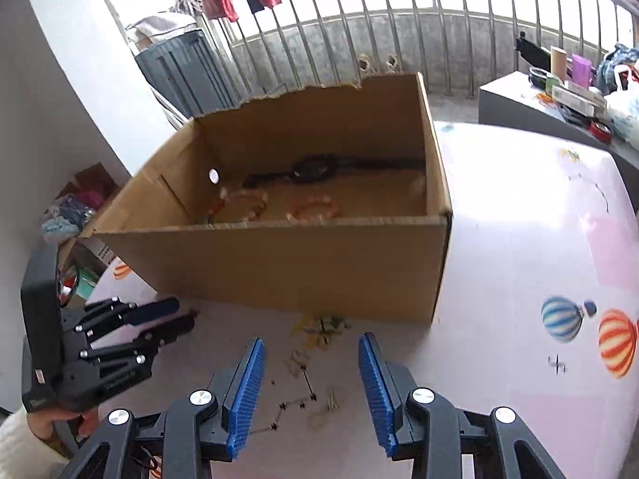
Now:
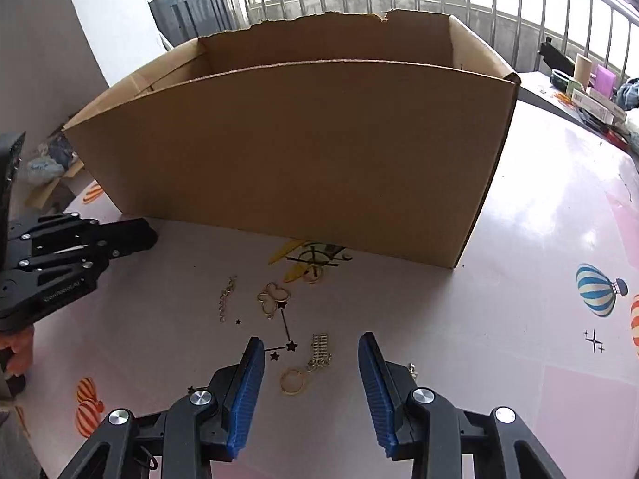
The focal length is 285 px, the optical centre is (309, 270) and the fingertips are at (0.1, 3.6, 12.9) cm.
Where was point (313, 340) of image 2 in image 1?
[329, 392]
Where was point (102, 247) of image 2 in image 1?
[149, 340]
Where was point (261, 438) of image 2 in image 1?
[294, 460]
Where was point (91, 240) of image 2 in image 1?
[139, 333]
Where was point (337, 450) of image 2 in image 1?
[354, 466]
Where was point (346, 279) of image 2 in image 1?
[349, 343]
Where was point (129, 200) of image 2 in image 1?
[161, 282]
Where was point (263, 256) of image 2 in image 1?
[285, 330]
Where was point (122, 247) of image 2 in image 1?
[166, 336]
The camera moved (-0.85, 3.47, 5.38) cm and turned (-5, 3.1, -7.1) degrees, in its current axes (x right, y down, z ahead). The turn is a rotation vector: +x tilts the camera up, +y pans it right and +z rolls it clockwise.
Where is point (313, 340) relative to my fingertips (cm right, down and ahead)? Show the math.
Match in image 1: (329, 392)
Lens distortion: too large to triangulate
Depth by eye: about 14.4 cm
Right of the camera: about 0.2 cm
Down from the camera: about 3.7 cm
Offset = (right, down, depth) - fingertips = (0.2, 3.7, 14.4) - (0.1, 3.6, 12.9) = (0.1, 0.1, 1.5) cm
Is that point where the fingertips would close? maybe
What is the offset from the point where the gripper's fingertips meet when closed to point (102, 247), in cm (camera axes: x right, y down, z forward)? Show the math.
Match in image 1: (149, 340)
Lens distortion: too large to triangulate
Depth by eye: about 15.2 cm
Right of the camera: about -13.8 cm
Down from the camera: about -1.5 cm
Offset = (right, down, depth) - fingertips = (-13.8, -1.5, 15.2) - (0.1, 3.6, 12.9) = (-13.9, -5.1, 2.3) cm
Is that point where the fingertips would close? no
